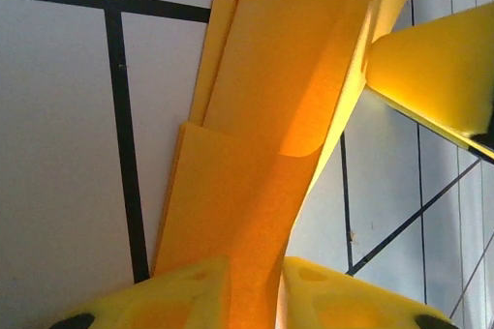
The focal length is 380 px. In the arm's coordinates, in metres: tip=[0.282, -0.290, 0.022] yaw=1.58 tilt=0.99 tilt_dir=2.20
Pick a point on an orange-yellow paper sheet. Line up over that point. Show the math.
Orange-yellow paper sheet: at (301, 2)
Where the gripper would land: (243, 271)
Error right in the image ≈ 0.025 m
Error up in the image ≈ 0.076 m
Image right, in the arm's axes = (cos(yaw), sin(yaw)) = (cos(1.58), sin(1.58)) = (-0.009, 1.000)
Image up, in the arm's axes = (-sin(yaw), cos(yaw)) = (-1.000, -0.009)
Move = error right × image right + error up × image up = 0.025 × (-0.009, 1.000) + 0.076 × (-1.000, -0.009) = (-0.076, 0.024) m
Goal = tip + move = (0.282, -0.290) + (-0.076, 0.024) = (0.206, -0.266) m
Distance to move = √((-0.076)² + 0.024²) = 0.080 m
Lined up before moving (within 0.02 m)? 0.080 ≥ 0.02, so no
